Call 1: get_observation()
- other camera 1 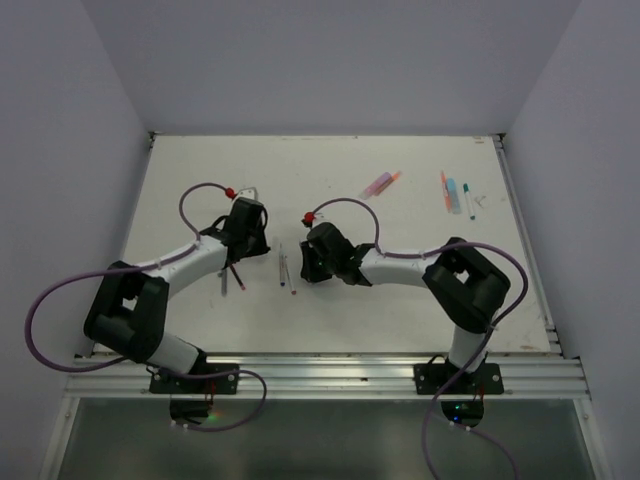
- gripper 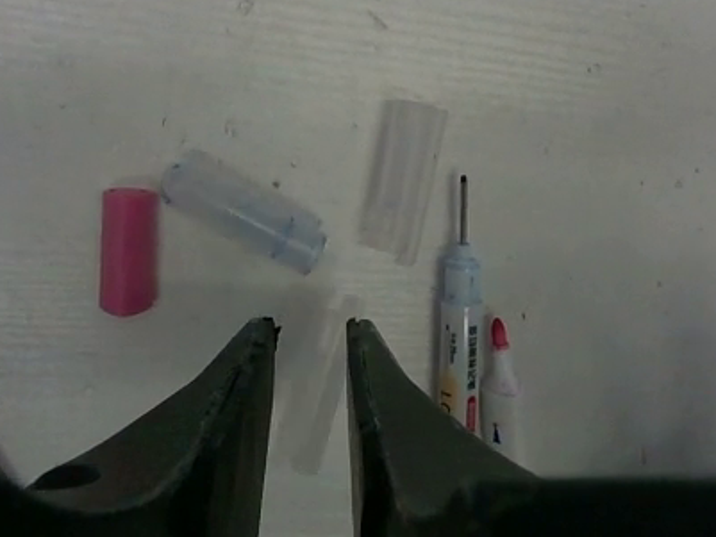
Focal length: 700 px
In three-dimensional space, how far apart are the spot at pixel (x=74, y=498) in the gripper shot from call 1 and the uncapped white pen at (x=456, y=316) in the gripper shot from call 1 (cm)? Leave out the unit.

13.6

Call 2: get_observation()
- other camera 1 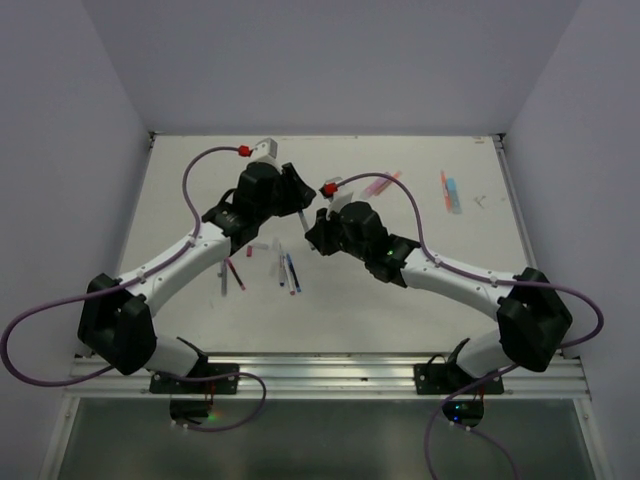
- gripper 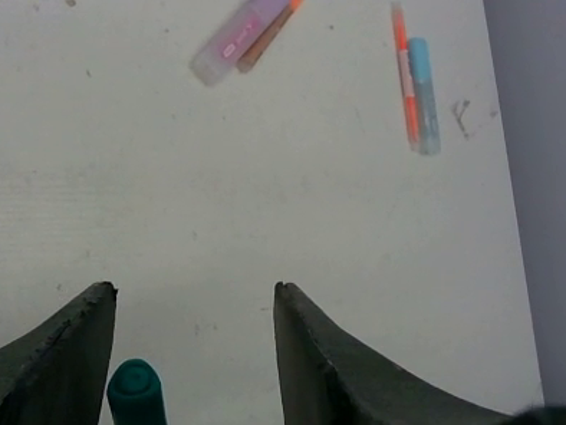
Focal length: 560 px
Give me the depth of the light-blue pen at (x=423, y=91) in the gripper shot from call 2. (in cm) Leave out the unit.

57.7

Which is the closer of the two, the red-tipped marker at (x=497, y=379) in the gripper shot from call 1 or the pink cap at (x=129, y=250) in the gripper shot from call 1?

pink cap

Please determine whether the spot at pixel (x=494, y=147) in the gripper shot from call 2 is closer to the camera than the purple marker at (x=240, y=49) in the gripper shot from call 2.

no

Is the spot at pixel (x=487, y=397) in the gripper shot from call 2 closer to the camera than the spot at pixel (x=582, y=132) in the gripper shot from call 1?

no

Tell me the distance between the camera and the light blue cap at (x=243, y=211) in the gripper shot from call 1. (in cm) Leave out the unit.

17.9

